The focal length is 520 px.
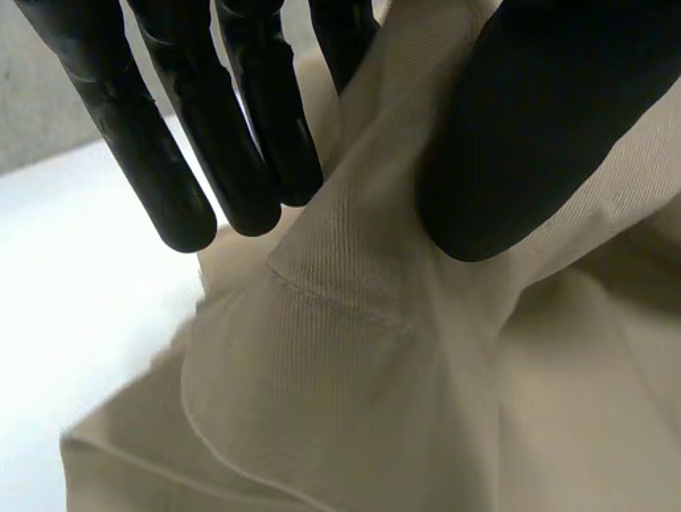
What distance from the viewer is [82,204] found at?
0.539 metres

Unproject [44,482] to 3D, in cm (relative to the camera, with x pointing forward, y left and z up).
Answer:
(33.7, 19.5, -14.9)

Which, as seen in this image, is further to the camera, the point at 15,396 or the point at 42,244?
the point at 42,244

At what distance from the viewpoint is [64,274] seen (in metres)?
0.469

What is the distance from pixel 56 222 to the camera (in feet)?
1.714

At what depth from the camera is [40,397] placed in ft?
1.251

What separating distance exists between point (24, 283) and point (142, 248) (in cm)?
10.9

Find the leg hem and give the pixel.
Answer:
(356, 365)

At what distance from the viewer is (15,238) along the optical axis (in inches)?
20.07

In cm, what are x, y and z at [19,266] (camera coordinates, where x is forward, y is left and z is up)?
(48.2, 30.4, -1.0)

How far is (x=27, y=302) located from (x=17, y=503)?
0.593ft

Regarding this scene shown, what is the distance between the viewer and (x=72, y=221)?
522 millimetres

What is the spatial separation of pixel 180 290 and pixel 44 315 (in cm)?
11.7

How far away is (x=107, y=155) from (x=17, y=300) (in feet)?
0.715

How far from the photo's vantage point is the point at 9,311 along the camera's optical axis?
0.442 metres

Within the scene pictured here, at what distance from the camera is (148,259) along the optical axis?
472mm
